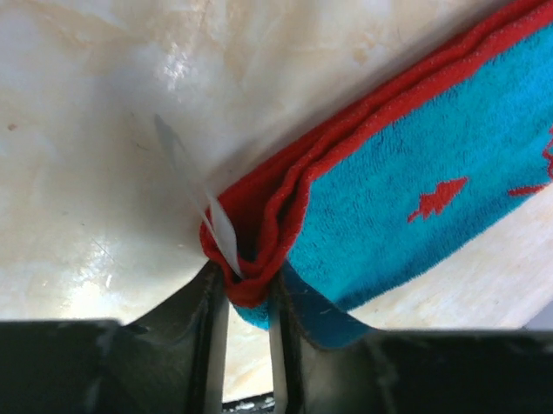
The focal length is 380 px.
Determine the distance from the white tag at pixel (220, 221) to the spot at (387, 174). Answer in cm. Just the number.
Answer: 7
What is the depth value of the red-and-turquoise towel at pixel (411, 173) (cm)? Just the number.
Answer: 16
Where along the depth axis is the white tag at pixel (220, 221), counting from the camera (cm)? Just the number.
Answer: 12
